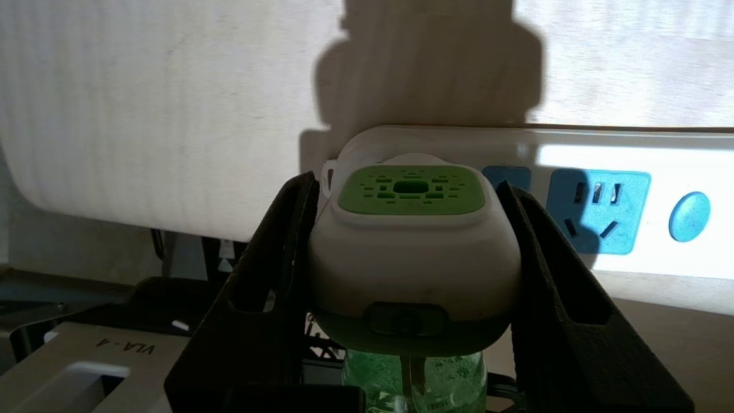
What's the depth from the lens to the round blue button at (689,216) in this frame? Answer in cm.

Close to 18.1 cm.

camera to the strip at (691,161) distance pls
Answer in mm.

Looks like 170 mm.

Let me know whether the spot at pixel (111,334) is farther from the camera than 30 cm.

yes

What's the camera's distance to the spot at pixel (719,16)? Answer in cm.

Around 15.1 cm.

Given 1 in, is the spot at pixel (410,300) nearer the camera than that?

no

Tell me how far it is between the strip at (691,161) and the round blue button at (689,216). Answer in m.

About 0.028 m apart.

